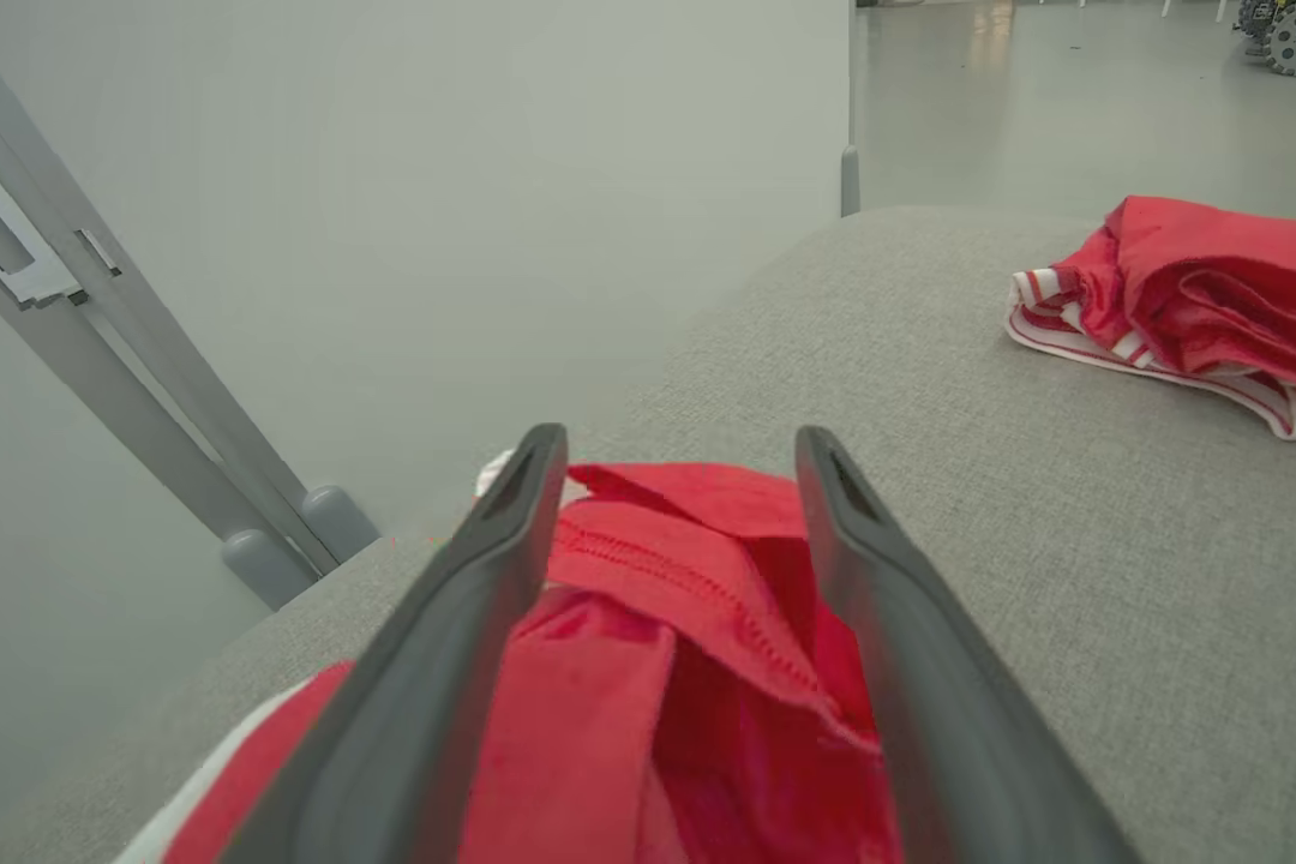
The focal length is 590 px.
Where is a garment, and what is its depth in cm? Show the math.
Position in the image: (1221, 301)
Endpoints: (1211, 391), (1242, 213)
Size in pixels = √((1242 - 1211)² + (391 - 213)²) = 181 px
Real size ≈ 8.0 cm
Depth = focal length · real size / size in pixels = 590 · 8.0 / 181 = 26.1 cm
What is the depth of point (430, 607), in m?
0.069
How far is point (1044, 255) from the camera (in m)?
0.410
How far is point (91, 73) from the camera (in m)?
0.350
